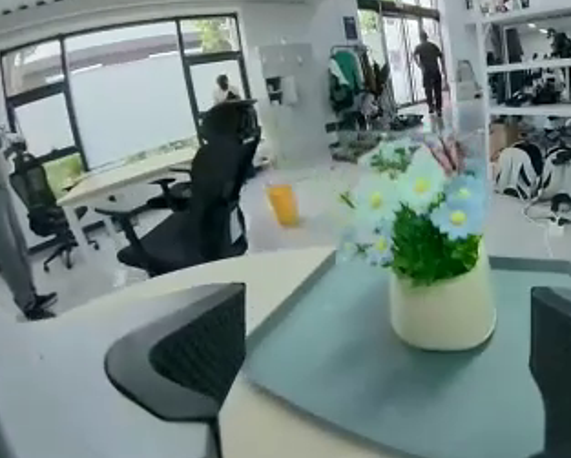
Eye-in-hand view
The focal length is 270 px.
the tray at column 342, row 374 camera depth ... 24.2 centimeters
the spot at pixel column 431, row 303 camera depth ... 20.5 centimeters
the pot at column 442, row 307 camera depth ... 20.1 centimeters
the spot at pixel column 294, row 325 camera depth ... 31.8 centimeters
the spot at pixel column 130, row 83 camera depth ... 361.4 centimeters
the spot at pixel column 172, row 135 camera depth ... 411.9 centimeters
